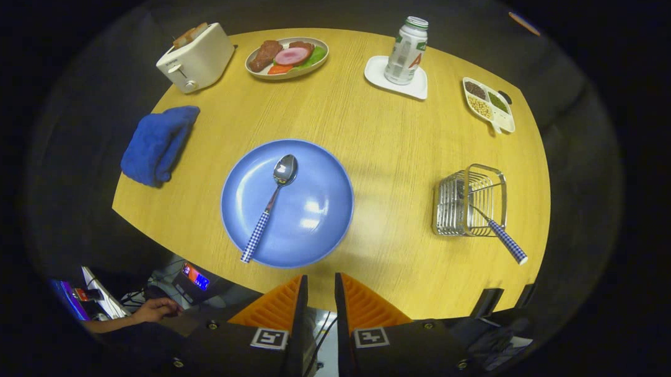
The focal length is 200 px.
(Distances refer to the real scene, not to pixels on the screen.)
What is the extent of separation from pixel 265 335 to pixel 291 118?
37.6cm

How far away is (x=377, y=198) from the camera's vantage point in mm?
316

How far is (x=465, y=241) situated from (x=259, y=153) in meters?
0.394

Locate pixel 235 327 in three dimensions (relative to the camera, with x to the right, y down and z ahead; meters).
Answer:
(-0.043, 0.069, 0.060)

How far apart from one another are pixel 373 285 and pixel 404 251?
0.258 ft

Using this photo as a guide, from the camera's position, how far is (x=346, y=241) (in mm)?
298

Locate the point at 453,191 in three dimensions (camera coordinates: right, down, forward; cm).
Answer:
(17.2, 0.3, 26.1)

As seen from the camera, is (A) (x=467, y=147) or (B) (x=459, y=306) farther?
(A) (x=467, y=147)

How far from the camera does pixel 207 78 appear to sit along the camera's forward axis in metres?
0.358

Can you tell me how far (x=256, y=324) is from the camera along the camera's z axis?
72 millimetres

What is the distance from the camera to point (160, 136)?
27.3 centimetres

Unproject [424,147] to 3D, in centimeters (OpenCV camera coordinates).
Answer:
(16.2, -8.7, 34.1)

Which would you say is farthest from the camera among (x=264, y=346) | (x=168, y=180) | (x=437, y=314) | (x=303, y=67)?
(x=303, y=67)

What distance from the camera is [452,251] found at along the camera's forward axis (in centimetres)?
29.1

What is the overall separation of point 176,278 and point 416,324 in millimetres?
1072

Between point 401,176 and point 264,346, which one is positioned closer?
point 264,346

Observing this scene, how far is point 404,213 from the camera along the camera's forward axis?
12.14 inches

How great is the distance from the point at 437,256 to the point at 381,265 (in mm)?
100

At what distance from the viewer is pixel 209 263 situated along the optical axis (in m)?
0.287

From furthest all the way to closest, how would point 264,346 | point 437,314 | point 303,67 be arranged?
point 303,67 → point 437,314 → point 264,346

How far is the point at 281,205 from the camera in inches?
12.10

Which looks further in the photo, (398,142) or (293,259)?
(398,142)

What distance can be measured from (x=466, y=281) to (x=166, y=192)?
631 mm
